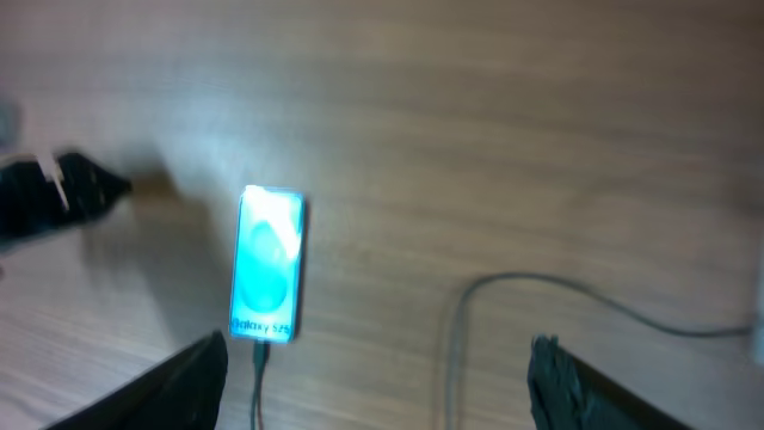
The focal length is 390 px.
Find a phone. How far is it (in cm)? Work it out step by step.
Location: (266, 292)
Endpoints: (262, 339), (274, 189)
Size in pixels = sqrt((274 - 262)^2 + (339 - 189)^2) = 150 px
True size ≈ 15.1 cm
Distance from the camera = focal length * true size / size in pixels = 390 * 15.1 / 150 = 39.3 cm
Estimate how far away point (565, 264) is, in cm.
35.6
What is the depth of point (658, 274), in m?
0.34
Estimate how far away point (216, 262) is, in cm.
40.7
